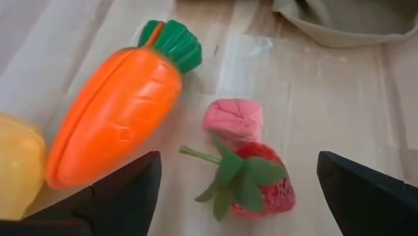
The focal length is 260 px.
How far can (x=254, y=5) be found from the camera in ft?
0.59

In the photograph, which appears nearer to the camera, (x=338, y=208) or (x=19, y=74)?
(x=338, y=208)

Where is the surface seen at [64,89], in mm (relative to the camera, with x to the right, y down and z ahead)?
(-85, -17, 159)

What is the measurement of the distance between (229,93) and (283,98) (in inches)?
1.21

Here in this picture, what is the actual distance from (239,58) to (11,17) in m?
0.16

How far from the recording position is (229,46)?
0.544 feet

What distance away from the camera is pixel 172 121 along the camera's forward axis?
0.14m

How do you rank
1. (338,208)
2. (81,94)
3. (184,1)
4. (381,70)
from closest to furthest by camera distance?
1. (338,208)
2. (81,94)
3. (381,70)
4. (184,1)

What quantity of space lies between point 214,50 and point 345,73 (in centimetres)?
8.0

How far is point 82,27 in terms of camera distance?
0.594ft

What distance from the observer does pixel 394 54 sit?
15.5cm

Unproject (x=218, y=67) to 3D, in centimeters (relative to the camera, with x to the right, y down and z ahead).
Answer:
(0.6, -3.0, 15.9)

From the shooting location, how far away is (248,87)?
151 millimetres

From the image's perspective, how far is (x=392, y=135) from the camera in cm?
13.2

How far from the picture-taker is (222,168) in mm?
103

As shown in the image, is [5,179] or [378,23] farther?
[378,23]

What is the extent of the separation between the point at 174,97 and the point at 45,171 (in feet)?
0.20

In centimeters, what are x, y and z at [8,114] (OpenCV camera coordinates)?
(-11.4, -0.2, 15.4)

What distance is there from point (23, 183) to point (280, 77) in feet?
0.43

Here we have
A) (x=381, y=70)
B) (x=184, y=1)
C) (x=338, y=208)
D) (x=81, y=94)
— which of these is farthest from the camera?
(x=184, y=1)

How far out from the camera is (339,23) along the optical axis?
158 mm

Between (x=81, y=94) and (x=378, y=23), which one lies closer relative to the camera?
(x=81, y=94)

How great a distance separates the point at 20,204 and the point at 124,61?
70 millimetres
